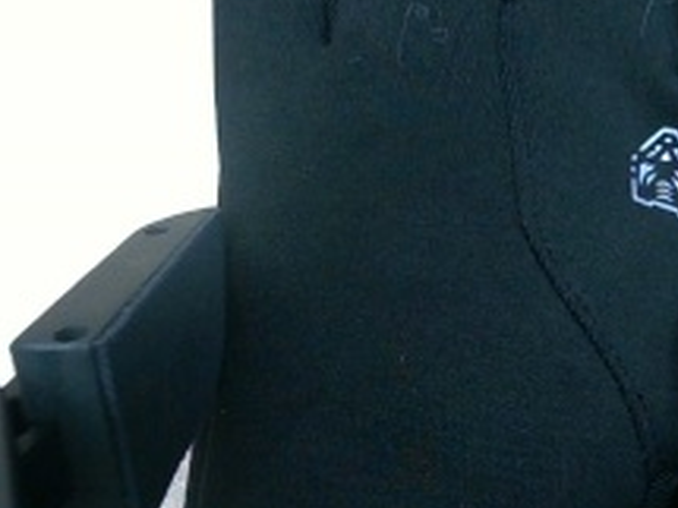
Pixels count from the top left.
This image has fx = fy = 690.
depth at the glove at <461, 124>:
9.9 centimetres
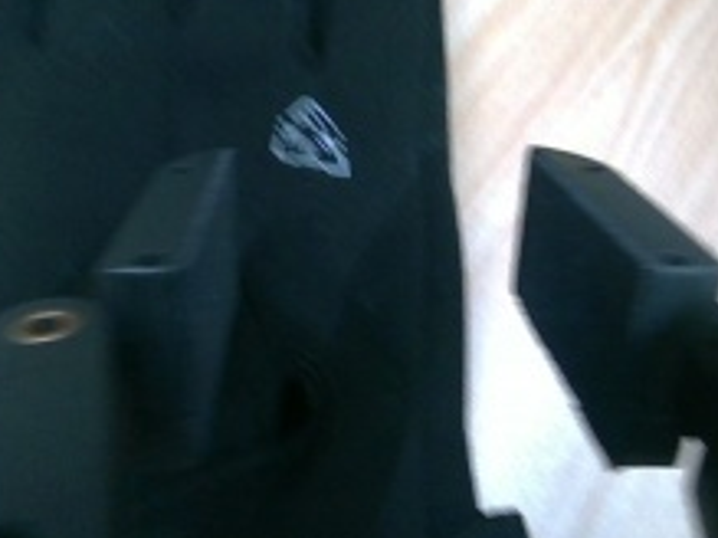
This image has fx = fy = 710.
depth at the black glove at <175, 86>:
14.8 centimetres
